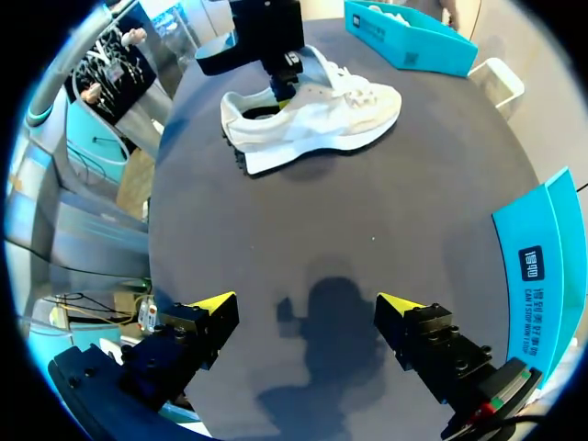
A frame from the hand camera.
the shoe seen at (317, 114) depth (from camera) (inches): 8.3
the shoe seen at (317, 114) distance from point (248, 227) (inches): 7.2
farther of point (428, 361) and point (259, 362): point (259, 362)
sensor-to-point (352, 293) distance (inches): 9.3
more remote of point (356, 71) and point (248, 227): point (356, 71)
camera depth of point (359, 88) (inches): 8.4
